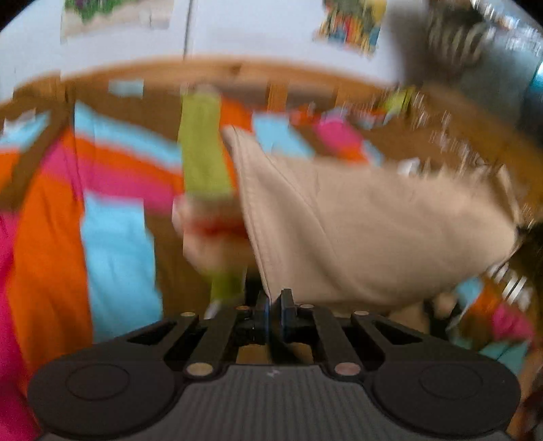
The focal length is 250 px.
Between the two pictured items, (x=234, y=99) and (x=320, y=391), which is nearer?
(x=320, y=391)

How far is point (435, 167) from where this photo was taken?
0.48 m

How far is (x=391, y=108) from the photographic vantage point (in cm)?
55.6

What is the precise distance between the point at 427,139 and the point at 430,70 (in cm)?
47.0

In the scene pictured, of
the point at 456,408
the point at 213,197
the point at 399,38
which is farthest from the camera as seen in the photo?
the point at 399,38

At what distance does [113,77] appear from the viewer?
353 millimetres

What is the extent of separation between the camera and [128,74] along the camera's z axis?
365 mm

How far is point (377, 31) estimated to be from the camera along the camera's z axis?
531mm

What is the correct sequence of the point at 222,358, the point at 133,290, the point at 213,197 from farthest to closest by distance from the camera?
the point at 213,197 > the point at 133,290 > the point at 222,358

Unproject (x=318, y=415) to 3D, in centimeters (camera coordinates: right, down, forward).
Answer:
(0.9, 3.8, 4.3)

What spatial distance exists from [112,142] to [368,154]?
0.45m

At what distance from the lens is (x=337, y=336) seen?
7.7cm

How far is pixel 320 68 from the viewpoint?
0.52 m

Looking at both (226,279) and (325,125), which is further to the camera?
(325,125)

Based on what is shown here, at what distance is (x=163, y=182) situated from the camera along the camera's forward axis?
0.27m

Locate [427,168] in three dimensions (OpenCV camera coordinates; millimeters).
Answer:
(337, -153, 483)

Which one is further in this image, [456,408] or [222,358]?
[222,358]

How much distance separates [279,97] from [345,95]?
0.617 ft

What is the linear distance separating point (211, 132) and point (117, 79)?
0.832 ft

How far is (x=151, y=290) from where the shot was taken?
0.17m

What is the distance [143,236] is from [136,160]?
0.11 metres

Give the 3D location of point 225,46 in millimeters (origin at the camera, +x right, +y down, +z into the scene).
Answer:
(-118, -438, 457)

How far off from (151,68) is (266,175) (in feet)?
1.45
